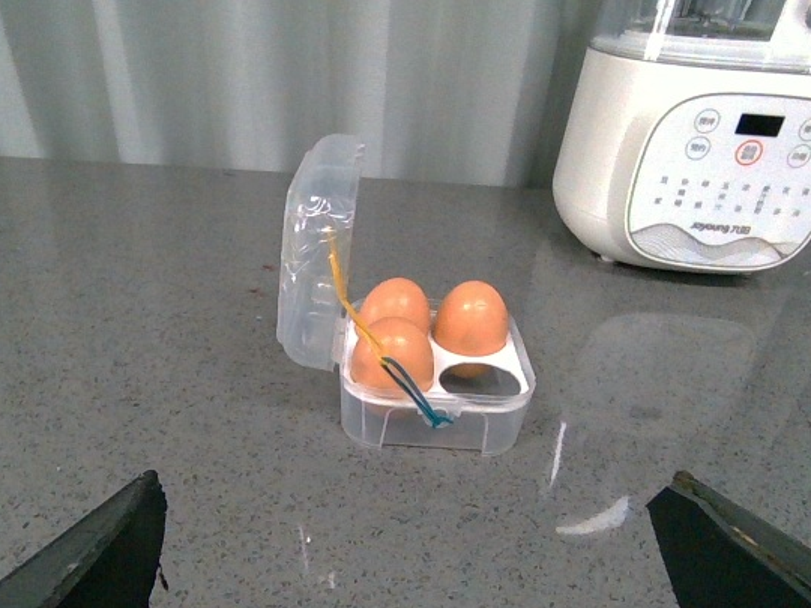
Centering the tool tip on the box seen at (x=476, y=427) calls for a sideways translation of 5.2cm to the right.
Along the gripper's pointing direction, the box seen at (x=476, y=427) lies ahead of the fingertips by 16.9cm.
